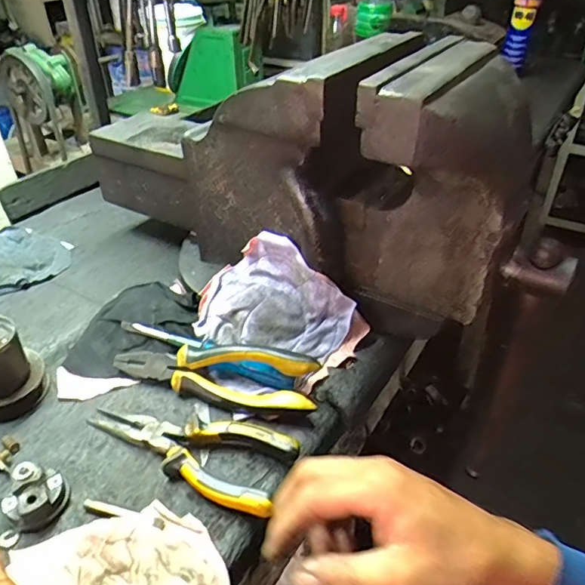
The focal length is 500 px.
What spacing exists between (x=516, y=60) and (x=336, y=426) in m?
1.360

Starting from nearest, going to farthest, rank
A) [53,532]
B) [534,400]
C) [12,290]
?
[53,532] → [12,290] → [534,400]

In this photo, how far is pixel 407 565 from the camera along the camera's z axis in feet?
0.895

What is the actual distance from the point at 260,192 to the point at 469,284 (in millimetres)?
221

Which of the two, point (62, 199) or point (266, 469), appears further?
point (62, 199)

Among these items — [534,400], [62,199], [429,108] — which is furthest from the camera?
[534,400]

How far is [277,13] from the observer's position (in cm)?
99.4

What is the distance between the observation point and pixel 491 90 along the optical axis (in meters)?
0.407

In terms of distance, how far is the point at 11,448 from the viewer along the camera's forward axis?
437mm

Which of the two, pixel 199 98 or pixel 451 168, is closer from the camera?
pixel 451 168

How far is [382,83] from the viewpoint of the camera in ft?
1.188

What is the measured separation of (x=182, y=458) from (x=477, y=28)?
5.779 feet

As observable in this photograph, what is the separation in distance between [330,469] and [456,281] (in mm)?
224

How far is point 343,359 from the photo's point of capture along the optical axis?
510mm

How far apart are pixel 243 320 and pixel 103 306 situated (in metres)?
0.189

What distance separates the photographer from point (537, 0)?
4.399 ft

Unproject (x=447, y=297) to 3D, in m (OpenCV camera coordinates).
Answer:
(0.147, 0.005, 0.471)

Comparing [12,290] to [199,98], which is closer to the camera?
[12,290]

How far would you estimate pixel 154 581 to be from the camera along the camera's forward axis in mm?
346

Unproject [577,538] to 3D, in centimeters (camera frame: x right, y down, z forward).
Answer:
(72.1, 62.2, 125.5)

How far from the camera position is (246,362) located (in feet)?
1.564

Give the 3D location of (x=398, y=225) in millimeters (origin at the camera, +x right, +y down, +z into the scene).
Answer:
(98, -62, 458)

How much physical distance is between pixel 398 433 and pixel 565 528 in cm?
49.8
